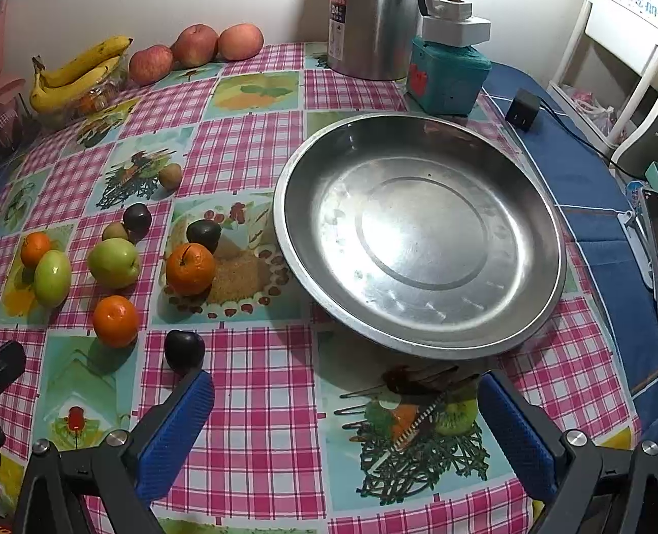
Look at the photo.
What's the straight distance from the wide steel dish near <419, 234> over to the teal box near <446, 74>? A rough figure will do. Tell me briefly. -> Around 19 centimetres, point to point.
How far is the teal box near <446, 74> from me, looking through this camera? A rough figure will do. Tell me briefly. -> The camera is 27 centimetres from the teal box near <446, 74>.
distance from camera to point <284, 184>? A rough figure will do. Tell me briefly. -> Around 22 centimetres.
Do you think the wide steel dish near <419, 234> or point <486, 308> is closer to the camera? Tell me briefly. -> That's point <486, 308>.
